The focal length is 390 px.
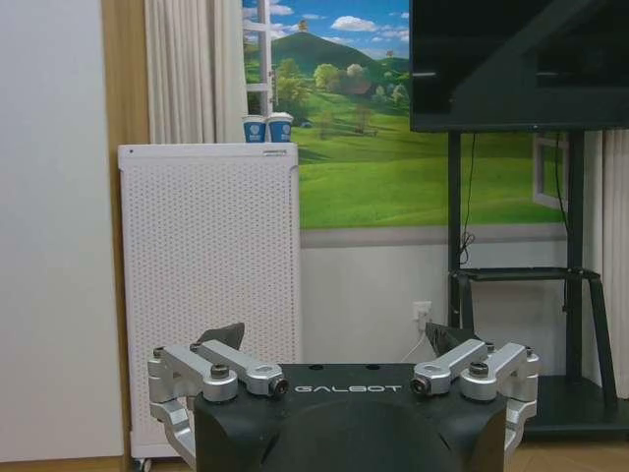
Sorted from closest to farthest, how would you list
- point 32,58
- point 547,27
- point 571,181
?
1. point 32,58
2. point 547,27
3. point 571,181

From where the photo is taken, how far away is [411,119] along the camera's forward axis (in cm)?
146.3

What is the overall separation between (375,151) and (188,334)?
1.074 meters

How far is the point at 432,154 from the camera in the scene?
1.713 metres

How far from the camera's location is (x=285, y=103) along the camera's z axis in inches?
65.82

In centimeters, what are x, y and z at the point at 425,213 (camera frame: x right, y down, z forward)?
(48.8, -12.4, 173.0)

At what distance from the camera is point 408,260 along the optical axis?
1.742 metres

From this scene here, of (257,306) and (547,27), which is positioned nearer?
(257,306)

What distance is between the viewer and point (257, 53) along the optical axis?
5.422 feet

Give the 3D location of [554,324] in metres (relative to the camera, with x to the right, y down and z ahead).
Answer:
(1.115, 0.384, 1.791)

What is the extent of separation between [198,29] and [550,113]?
1.407 metres

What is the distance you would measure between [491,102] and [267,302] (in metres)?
1.123

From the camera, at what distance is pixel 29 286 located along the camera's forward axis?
3.871 ft

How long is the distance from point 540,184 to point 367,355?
1.107 metres

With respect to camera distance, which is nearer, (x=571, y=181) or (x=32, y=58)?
(x=32, y=58)

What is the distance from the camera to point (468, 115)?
147.1 cm

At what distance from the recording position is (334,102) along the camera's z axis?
1682 mm

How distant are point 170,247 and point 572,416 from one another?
5.039 feet

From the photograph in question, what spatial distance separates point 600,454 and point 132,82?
82.06 inches

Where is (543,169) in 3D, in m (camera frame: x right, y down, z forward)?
(1.034, -0.327, 1.741)

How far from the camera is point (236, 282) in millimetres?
1230

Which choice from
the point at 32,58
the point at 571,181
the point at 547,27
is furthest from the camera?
the point at 571,181
